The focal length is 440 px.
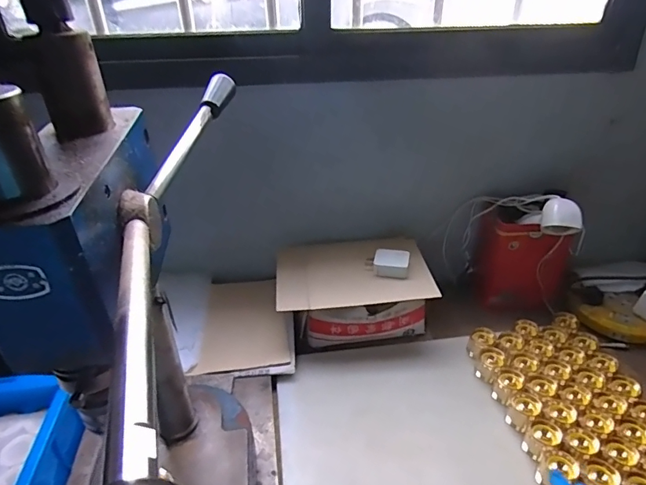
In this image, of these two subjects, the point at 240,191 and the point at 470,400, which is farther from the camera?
the point at 240,191

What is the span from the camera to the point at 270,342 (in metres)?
0.750

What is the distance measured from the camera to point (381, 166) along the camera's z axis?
2.936ft

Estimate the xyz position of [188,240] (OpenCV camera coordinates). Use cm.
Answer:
(-22.0, -0.3, 72.2)

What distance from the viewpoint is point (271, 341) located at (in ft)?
2.466

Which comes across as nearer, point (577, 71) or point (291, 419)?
point (291, 419)

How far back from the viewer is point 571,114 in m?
0.759

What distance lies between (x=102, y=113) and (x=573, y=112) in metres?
0.742

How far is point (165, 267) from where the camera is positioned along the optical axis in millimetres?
719

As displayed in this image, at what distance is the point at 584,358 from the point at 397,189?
448mm

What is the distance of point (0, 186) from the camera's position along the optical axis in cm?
21.5

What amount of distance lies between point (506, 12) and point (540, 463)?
625mm

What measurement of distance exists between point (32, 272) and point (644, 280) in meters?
0.901

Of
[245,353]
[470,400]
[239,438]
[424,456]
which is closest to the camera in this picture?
[239,438]

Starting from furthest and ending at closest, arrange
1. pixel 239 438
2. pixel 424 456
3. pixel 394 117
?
pixel 394 117 > pixel 424 456 > pixel 239 438

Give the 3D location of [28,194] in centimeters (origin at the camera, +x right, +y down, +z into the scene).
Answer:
(-14.9, -2.4, 22.3)

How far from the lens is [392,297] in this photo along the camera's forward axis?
0.688 metres

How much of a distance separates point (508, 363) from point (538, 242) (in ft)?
0.672

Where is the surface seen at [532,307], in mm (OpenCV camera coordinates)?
(363, 112, 764)

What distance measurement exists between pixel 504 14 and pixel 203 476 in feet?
2.420

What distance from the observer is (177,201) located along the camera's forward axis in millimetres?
663

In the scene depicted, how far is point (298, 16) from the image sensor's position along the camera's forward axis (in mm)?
627

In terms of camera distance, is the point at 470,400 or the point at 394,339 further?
the point at 394,339
